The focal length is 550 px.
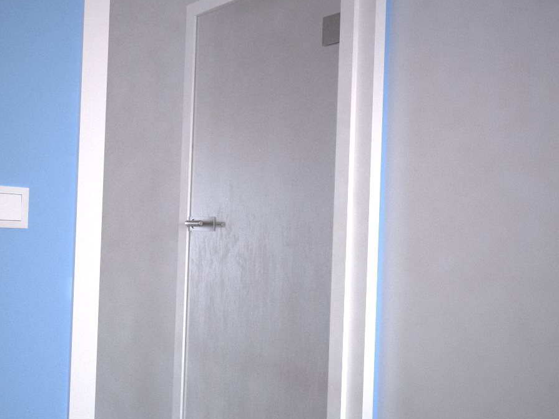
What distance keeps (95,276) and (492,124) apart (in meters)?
1.18

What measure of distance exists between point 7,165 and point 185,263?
4.61 feet

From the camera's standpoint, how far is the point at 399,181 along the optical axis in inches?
72.9

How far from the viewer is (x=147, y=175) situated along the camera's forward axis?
3.08m

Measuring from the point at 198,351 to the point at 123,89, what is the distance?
5.71 feet

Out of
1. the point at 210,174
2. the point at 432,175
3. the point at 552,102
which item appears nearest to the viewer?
the point at 552,102

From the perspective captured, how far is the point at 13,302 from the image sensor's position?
1.08 m

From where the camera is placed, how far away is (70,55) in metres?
1.16

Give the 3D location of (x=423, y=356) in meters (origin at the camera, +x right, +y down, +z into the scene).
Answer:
(0.46, 0.47, 1.74)

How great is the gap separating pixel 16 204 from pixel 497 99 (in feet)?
4.28

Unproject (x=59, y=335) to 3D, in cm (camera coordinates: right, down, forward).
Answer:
(-45, 26, 113)

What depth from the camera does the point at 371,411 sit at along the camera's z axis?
5.98 ft

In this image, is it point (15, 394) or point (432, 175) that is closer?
point (15, 394)

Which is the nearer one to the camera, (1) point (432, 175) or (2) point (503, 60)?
(2) point (503, 60)

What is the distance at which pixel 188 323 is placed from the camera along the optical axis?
2.42m

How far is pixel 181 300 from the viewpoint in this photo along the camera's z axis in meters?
2.44

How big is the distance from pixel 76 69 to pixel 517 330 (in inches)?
51.5

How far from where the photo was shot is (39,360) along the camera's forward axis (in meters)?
1.11

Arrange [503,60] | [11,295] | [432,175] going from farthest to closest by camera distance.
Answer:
[432,175] → [503,60] → [11,295]

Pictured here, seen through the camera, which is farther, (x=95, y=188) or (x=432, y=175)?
(x=432, y=175)

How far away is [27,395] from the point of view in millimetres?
1089

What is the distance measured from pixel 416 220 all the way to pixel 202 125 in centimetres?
109

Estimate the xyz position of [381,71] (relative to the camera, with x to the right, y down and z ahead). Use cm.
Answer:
(34, -46, 187)
